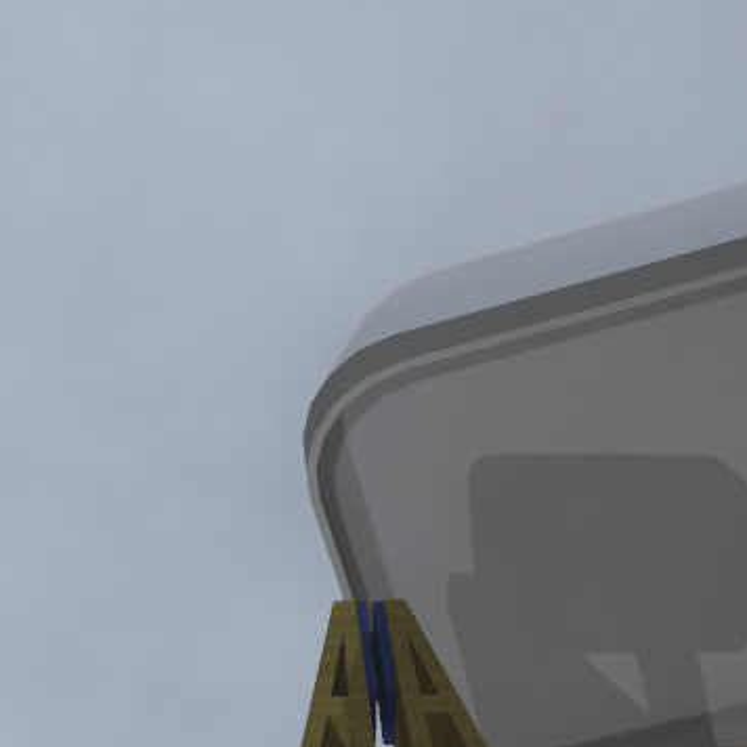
Operator: How far ahead of your fingertips is the tray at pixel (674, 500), counting only the way the gripper faces? Answer in m.
Robot: 0.077 m
Operator: Which direction, left or right, aligns the end effector with the tray?
Robot: Right
Operator: Distance, please: fingertips to the spot at pixel (471, 271). Answer in m.
Robot: 0.088 m
Operator: Euclidean distance, fingertips → the spot at pixel (326, 233)? Answer in m.
Robot: 0.084 m
